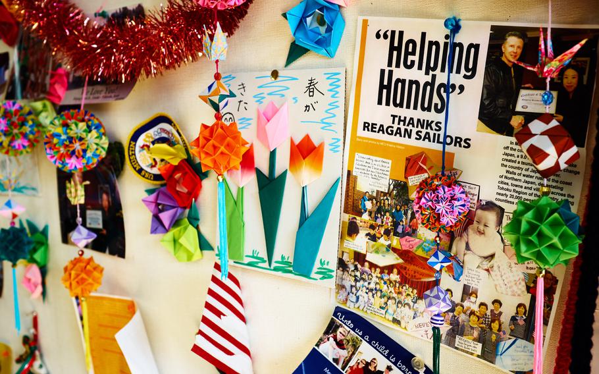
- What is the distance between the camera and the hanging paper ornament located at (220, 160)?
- I'd say 69 cm.
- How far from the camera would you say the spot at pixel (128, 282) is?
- Roughly 97 cm from the viewpoint.
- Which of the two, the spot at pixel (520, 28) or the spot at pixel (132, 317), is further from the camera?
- The spot at pixel (132, 317), it's more distant.
